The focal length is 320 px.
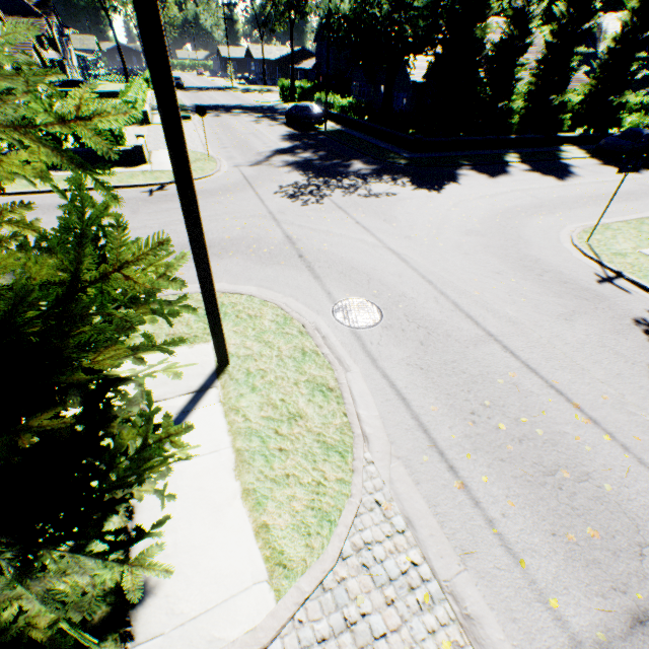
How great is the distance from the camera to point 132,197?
12.6 m

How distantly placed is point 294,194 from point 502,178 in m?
11.3

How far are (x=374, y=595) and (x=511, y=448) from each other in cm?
282

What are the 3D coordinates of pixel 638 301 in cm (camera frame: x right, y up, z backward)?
(788, 57, -815)

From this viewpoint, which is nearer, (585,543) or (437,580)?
(437,580)

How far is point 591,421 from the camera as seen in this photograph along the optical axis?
5227mm

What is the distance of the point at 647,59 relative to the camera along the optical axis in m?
47.4

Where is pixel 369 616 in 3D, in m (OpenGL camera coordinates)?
(0.45, -2.91, -3.24)

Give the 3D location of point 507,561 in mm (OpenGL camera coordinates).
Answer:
(2076, -2685, -3680)

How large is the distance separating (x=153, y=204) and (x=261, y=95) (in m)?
48.7

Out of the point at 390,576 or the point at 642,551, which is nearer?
the point at 390,576

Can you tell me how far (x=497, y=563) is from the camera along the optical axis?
144 inches

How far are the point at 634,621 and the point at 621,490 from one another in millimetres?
1560

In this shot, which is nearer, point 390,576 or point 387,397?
point 390,576

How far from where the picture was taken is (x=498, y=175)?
17406 mm

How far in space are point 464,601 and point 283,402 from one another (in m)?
3.23

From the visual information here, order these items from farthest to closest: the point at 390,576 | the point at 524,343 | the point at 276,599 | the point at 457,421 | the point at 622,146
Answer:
the point at 622,146 → the point at 524,343 → the point at 457,421 → the point at 390,576 → the point at 276,599

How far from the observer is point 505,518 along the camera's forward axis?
4.03m

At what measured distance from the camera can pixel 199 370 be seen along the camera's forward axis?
222 inches

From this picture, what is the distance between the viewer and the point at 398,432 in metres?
4.92

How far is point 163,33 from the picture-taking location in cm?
302

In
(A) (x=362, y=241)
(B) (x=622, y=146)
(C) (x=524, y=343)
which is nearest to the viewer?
(C) (x=524, y=343)

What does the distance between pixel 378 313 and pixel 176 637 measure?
19.3 feet
